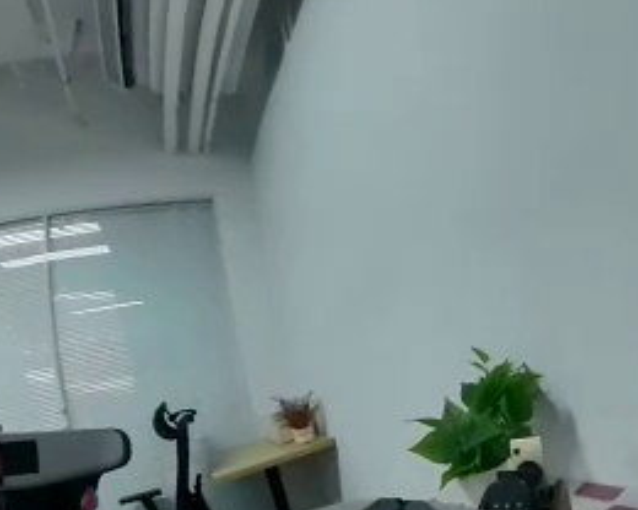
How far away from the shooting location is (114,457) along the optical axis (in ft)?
0.672

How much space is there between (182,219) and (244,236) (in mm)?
412

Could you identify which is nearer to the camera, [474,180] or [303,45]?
[474,180]

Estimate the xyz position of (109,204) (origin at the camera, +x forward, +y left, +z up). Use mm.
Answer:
(2346, 1339, 347)

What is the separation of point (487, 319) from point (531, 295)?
0.131 m

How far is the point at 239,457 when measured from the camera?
1798 mm

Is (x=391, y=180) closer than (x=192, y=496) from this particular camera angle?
Yes

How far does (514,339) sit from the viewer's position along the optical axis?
645 mm

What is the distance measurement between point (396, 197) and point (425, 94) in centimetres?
28.2

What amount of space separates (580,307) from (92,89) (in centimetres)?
317.8

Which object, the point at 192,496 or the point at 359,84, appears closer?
the point at 359,84

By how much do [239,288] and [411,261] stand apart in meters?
1.638

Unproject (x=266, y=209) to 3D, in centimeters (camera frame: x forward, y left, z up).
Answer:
(234.7, 32.5, 28.0)

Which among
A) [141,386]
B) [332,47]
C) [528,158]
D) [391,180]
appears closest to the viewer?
[528,158]

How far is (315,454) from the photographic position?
6.463ft

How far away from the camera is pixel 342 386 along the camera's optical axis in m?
1.487

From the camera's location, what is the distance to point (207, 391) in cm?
214.4

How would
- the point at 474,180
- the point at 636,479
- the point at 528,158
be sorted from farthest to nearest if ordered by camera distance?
the point at 474,180 > the point at 528,158 > the point at 636,479

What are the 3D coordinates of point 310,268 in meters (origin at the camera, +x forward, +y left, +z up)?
(1.690, 0.040, -0.059)

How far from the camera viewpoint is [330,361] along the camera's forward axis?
158.5 cm

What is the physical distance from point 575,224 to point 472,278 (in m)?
0.274

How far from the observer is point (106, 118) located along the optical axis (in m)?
2.520

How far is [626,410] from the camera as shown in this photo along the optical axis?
16.46 inches
